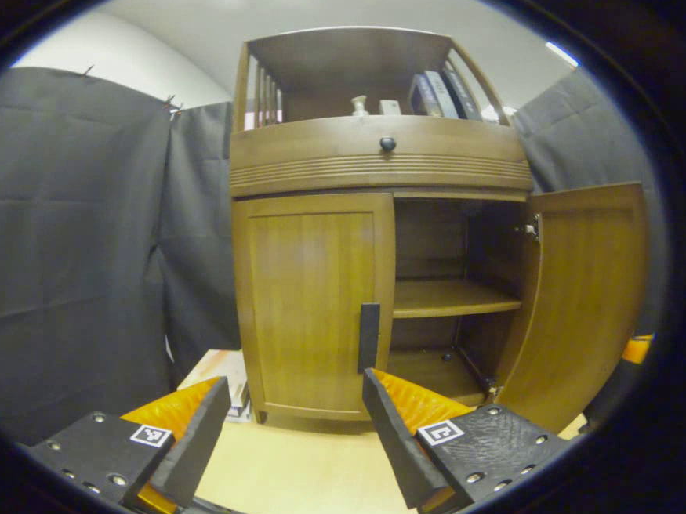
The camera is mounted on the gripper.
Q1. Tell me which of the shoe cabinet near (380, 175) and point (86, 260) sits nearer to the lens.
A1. The shoe cabinet near (380, 175)

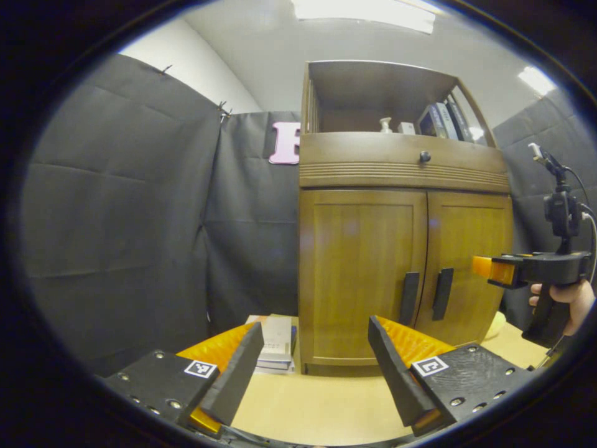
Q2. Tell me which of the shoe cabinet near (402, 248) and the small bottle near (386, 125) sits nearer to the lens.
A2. The shoe cabinet

